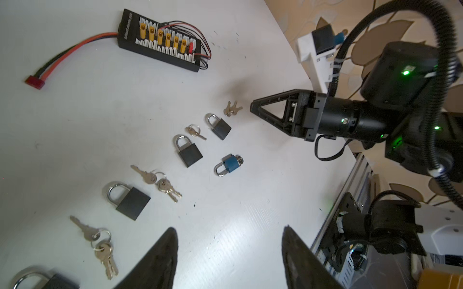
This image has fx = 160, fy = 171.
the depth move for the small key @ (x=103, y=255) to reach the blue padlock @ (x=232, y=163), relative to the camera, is farther
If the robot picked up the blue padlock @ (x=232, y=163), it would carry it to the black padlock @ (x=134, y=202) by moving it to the left in the frame.
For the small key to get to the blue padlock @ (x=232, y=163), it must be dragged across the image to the right.
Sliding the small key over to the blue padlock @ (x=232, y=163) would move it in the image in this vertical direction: up.
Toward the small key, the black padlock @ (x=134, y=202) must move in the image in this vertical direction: down.
